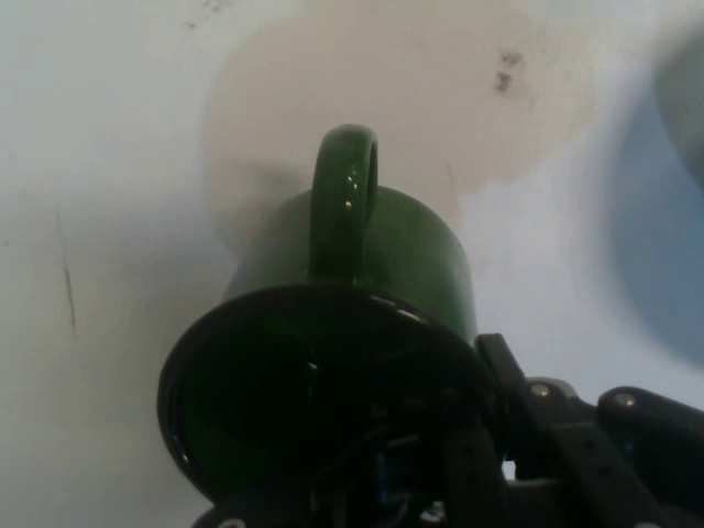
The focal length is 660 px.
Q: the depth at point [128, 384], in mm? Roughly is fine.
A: 257mm
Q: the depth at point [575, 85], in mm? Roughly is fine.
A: 234mm
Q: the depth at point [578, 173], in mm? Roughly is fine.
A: 237mm
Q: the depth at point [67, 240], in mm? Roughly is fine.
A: 250mm
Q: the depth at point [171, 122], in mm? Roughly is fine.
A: 242mm
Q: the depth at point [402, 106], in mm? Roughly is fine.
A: 237mm
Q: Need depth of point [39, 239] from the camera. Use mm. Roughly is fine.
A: 251mm
